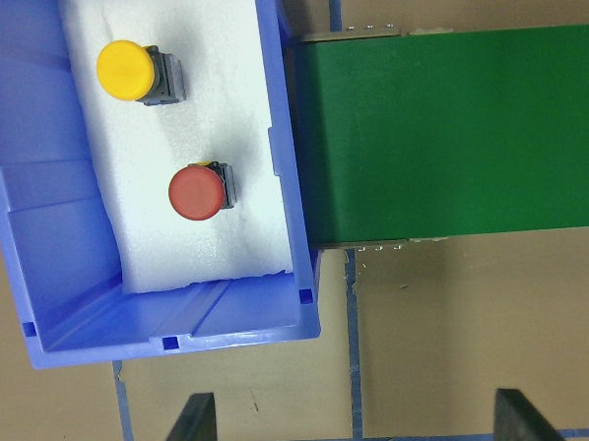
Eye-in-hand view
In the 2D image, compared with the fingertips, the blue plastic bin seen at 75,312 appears higher.
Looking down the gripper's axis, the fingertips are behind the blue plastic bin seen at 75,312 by 7 in.
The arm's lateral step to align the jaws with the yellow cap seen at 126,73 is 5 in left.
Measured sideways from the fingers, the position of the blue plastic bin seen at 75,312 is 8 in left.
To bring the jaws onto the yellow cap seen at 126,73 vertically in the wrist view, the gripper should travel 6 in up.
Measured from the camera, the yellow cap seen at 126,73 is 12 in away.
